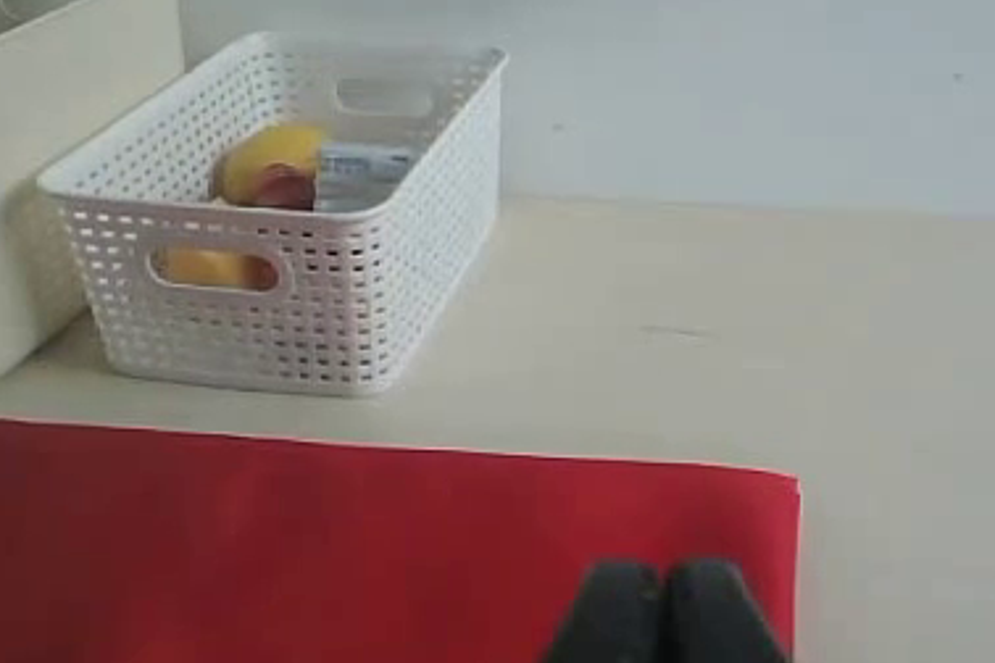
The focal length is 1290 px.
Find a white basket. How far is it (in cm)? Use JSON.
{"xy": [369, 274], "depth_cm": 51.6}
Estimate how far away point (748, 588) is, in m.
0.423
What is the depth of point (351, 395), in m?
0.546
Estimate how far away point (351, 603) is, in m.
0.425
